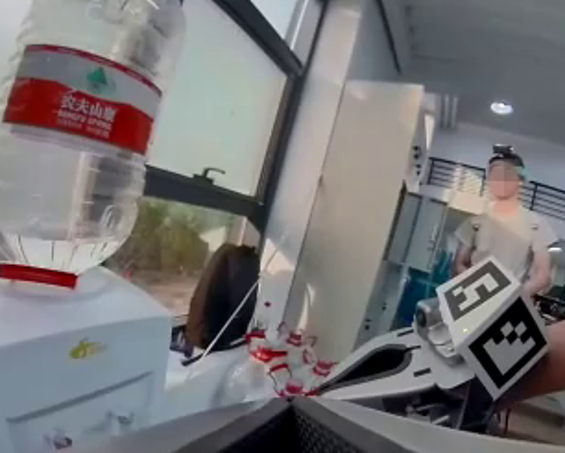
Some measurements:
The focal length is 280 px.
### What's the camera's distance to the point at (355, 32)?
approx. 57.9 inches

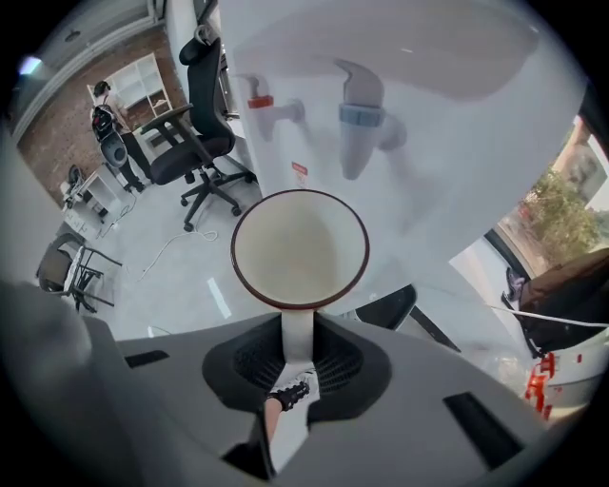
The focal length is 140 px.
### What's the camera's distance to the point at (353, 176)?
approx. 3.4 inches

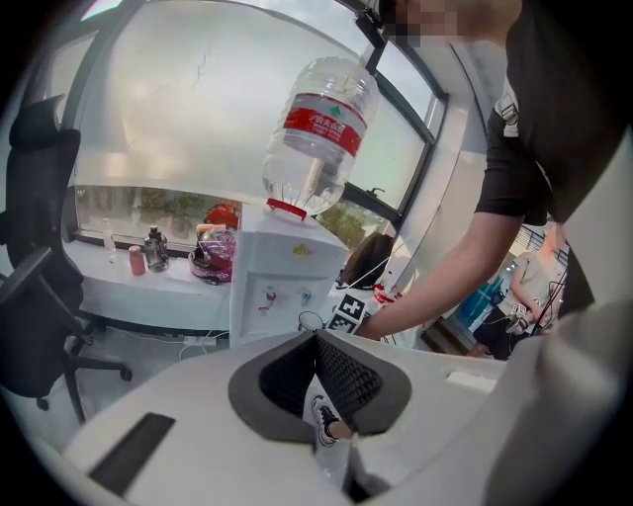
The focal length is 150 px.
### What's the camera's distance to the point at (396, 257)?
approx. 52.7 inches

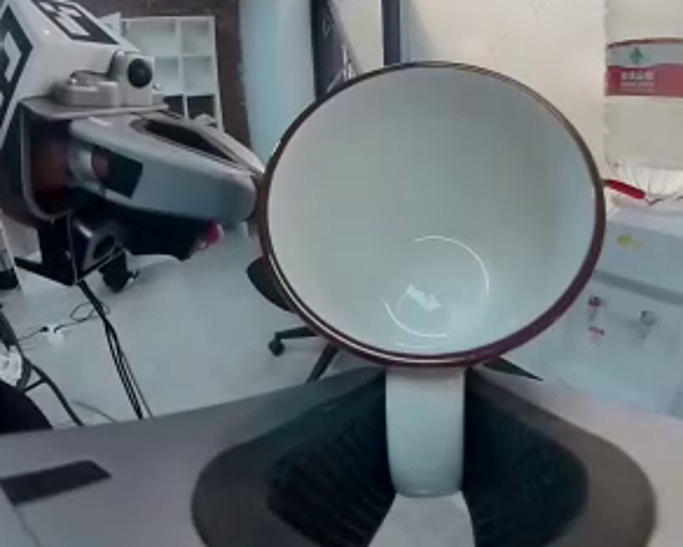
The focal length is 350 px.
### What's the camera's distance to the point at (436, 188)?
approx. 3.9 inches

